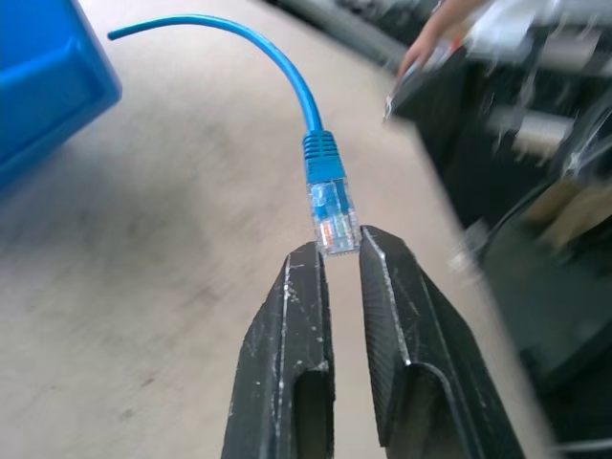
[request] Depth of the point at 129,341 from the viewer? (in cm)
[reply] About 12.3 centimetres.
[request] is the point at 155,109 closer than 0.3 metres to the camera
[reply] Yes.
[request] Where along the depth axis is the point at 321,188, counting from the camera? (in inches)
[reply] About 4.0 inches.
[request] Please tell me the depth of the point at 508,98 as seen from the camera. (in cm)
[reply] About 15.1 centimetres.
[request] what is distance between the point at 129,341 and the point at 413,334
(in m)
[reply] About 0.099 metres.
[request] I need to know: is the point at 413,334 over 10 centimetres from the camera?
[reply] No.
